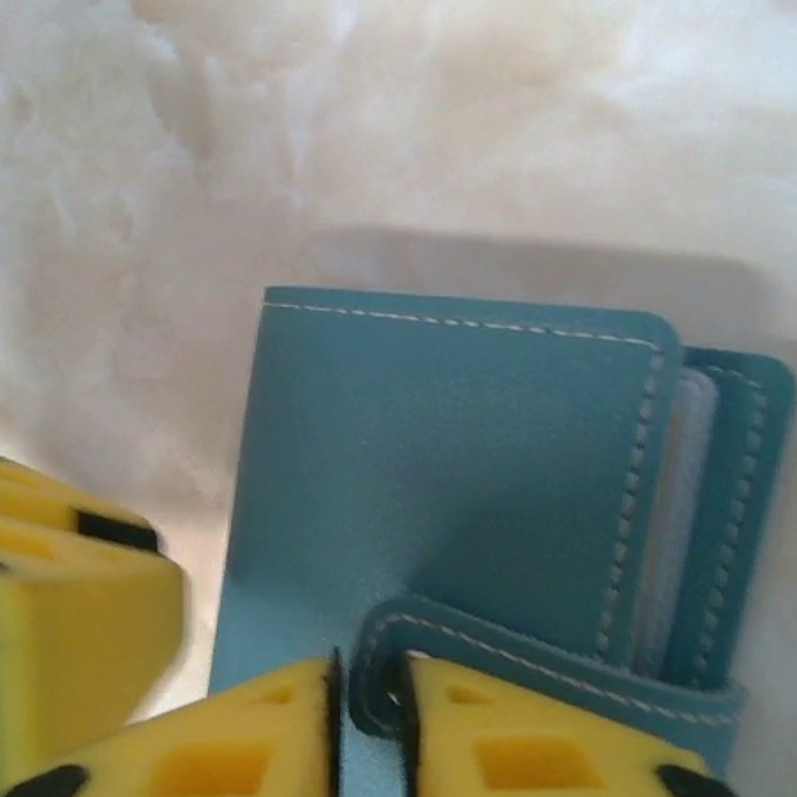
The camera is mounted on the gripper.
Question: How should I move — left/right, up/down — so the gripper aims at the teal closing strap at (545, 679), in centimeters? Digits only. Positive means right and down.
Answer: +2.0, -1.0

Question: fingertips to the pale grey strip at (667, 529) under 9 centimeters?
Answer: yes

